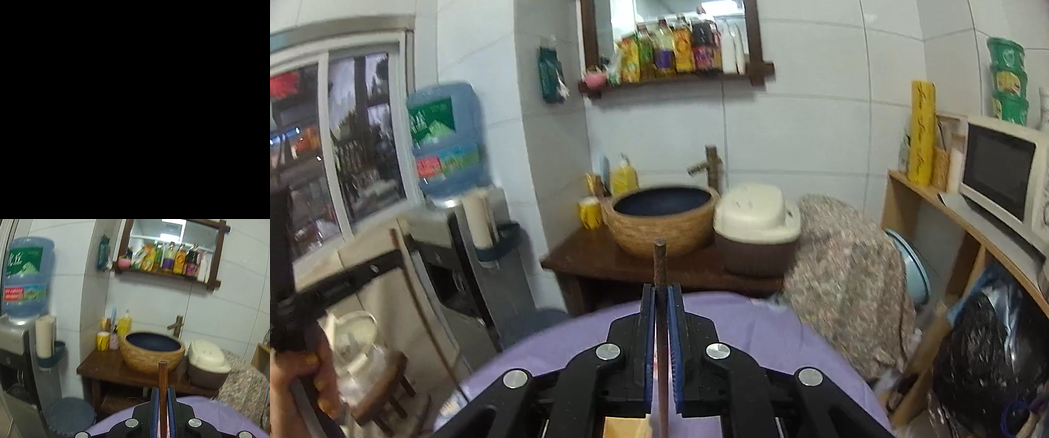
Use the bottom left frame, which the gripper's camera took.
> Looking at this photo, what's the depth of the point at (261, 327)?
about 1054mm
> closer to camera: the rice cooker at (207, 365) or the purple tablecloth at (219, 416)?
the purple tablecloth
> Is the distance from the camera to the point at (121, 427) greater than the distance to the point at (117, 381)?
no
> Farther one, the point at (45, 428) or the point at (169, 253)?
the point at (169, 253)
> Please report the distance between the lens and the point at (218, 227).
about 900mm
